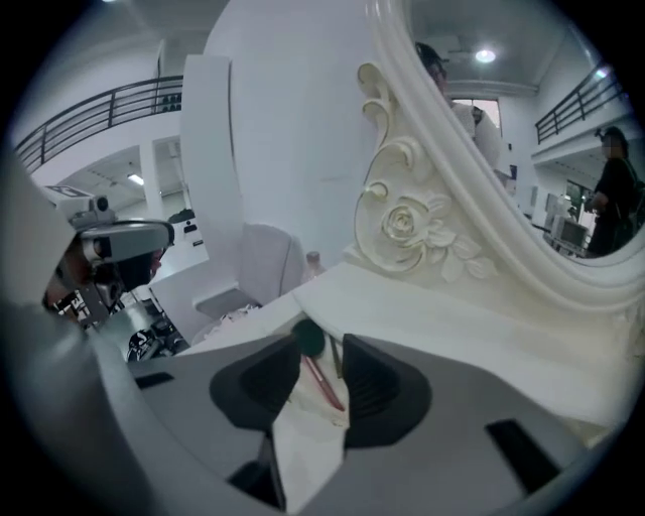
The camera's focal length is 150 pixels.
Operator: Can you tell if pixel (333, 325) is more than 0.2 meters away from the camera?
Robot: no
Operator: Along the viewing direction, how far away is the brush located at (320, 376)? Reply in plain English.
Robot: The brush located at (320, 376) sits 0.173 meters from the camera.
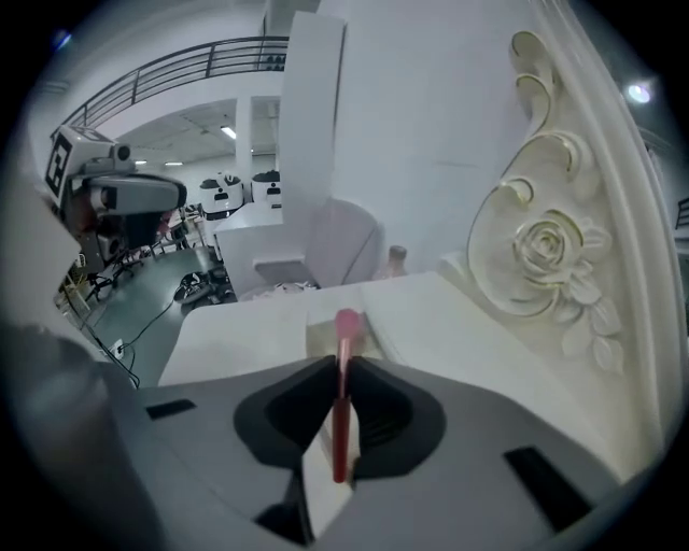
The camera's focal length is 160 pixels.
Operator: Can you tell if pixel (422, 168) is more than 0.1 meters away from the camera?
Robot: yes
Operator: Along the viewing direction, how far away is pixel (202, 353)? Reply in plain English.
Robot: Pixel (202, 353) sits 0.185 meters from the camera.
